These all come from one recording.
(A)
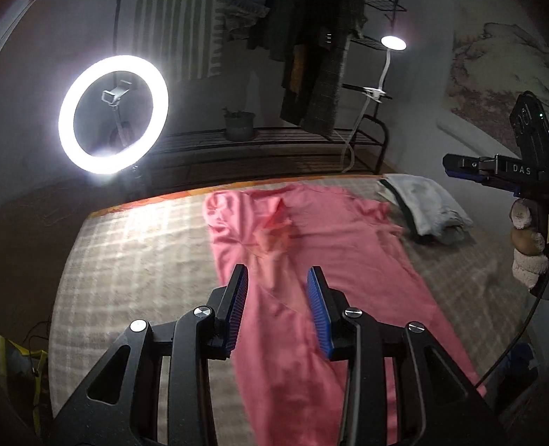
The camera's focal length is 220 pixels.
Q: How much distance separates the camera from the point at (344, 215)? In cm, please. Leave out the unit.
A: 46
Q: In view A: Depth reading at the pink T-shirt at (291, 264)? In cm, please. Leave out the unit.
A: 34
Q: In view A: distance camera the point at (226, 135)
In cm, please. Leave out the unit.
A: 98
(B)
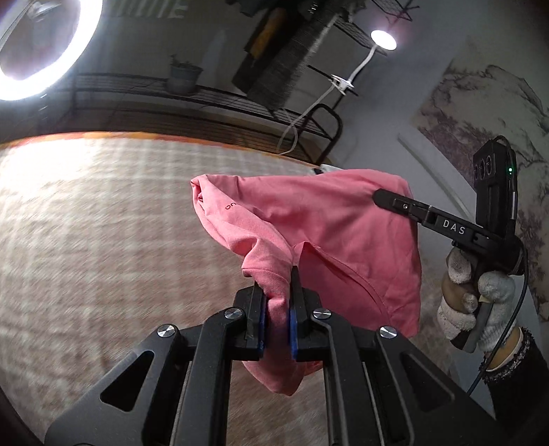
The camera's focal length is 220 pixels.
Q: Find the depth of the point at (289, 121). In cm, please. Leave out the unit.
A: 110
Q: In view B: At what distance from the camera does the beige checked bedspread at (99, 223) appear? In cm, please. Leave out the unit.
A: 20
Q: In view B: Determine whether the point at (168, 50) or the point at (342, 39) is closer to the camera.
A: point at (168, 50)
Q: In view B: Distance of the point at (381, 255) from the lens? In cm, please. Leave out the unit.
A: 18
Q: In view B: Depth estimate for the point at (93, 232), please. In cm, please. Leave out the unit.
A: 19
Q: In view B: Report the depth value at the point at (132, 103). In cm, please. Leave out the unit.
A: 88
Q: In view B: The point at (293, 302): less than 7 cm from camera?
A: no
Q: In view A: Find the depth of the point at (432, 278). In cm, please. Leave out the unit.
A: 35
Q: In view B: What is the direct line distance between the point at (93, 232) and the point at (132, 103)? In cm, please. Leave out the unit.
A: 113
